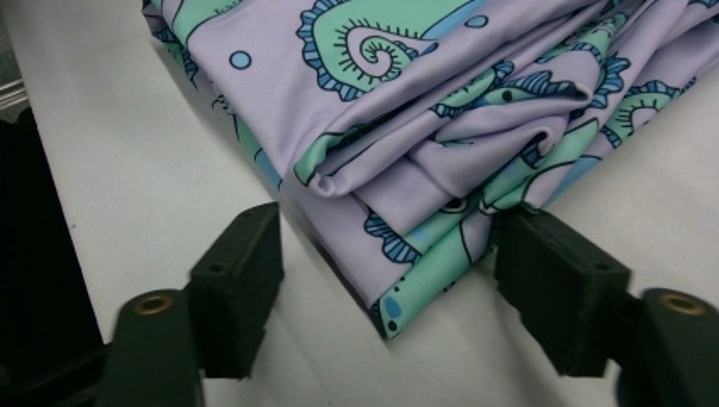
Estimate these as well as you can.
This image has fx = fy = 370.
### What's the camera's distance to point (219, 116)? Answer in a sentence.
The depth is 13.7 centimeters.

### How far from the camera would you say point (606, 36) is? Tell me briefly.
Around 10.5 centimeters.

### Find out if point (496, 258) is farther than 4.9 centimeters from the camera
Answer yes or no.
Yes.

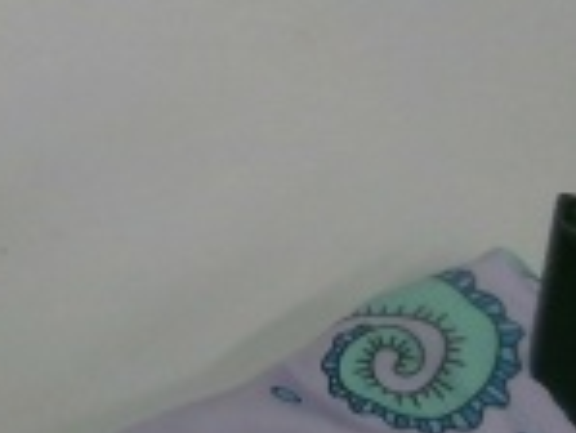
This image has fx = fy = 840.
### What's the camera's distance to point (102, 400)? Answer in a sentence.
The depth is 21.5 centimeters.

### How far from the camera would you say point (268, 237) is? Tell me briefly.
Around 25.9 centimeters.

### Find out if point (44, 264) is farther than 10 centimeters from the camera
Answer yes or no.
Yes.

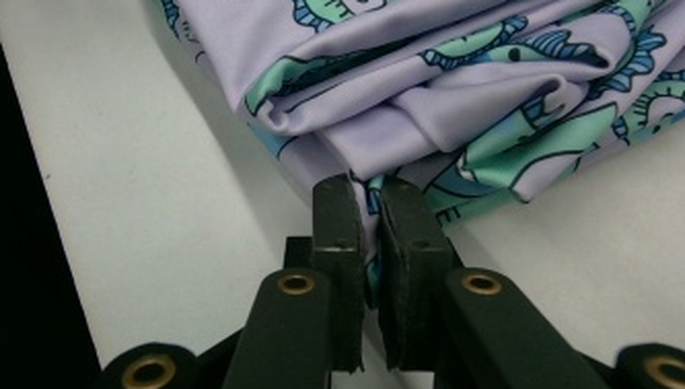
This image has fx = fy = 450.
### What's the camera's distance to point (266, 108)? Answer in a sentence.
The depth is 9.0 centimeters.

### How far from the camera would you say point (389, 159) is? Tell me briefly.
Around 9.1 centimeters.

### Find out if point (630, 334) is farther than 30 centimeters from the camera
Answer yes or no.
No.

